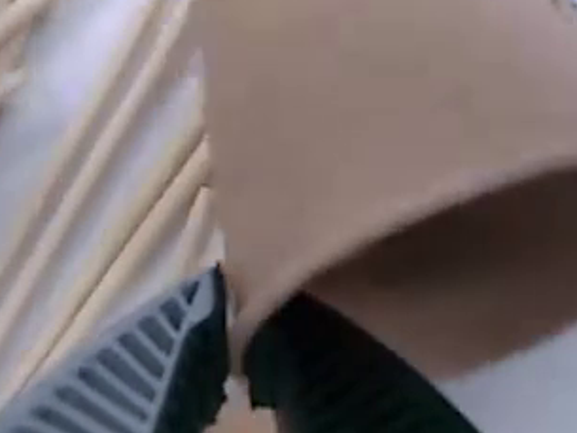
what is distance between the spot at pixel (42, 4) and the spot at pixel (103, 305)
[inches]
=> Straight line: 3 inches.
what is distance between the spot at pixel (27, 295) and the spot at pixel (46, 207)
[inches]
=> Straight line: 1 inch.
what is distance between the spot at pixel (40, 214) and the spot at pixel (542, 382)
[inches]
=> Straight line: 5 inches.
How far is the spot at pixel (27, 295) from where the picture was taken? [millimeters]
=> The depth is 207 millimeters.
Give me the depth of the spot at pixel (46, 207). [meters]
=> About 0.20 meters.
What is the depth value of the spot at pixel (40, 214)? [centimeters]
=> The camera is 20 centimeters from the spot at pixel (40, 214).
